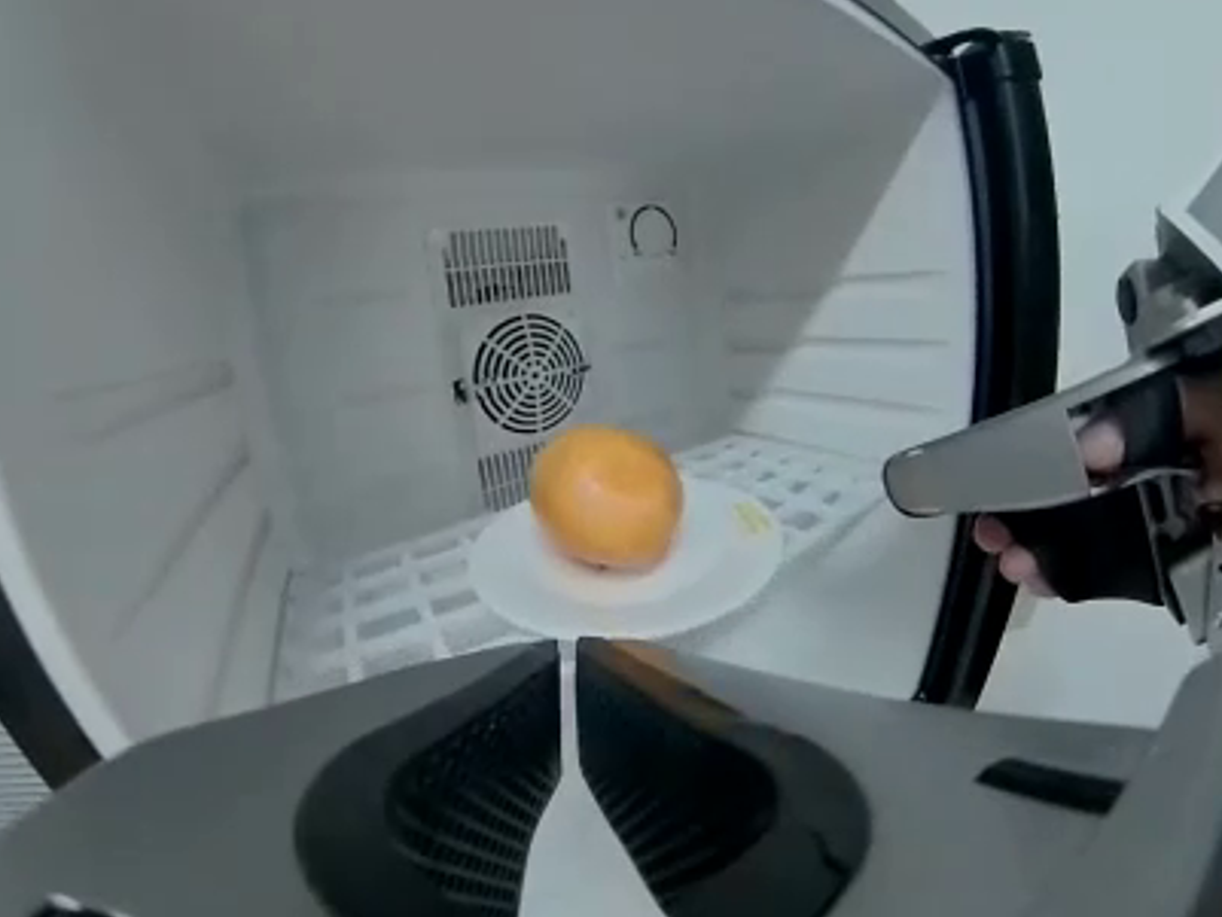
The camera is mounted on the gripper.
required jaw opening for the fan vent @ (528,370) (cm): 7.6
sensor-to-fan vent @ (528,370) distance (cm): 30.0
